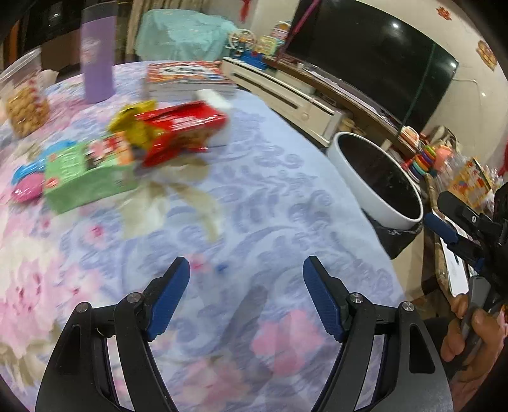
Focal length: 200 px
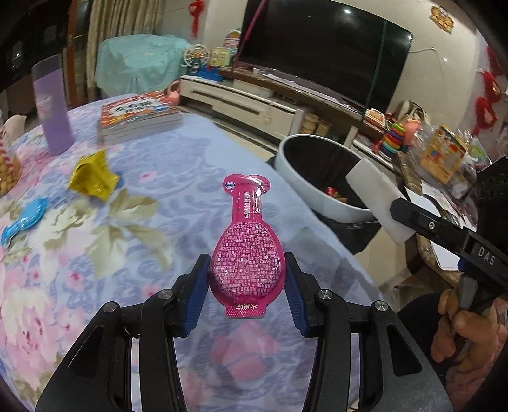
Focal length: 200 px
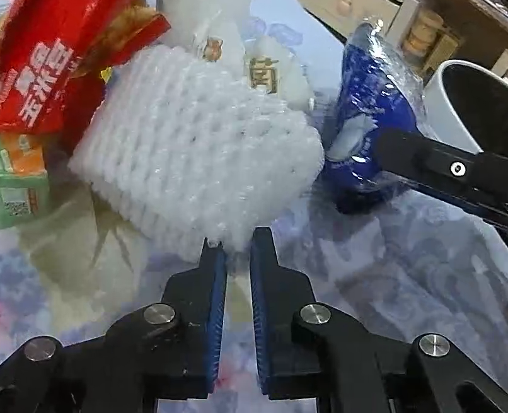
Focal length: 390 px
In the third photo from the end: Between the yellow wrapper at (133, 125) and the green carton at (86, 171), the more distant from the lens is the yellow wrapper.
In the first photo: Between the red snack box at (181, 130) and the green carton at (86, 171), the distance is 0.084 m.
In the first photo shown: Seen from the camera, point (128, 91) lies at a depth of 0.269 m.
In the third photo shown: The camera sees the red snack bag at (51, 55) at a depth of 0.096 m.
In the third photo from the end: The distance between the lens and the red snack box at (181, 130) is 0.143 m.
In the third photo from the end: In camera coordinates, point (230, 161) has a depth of 0.200 m.
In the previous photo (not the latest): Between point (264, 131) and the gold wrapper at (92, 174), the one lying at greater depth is point (264, 131).
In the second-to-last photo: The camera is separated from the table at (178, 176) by 0.234 m.
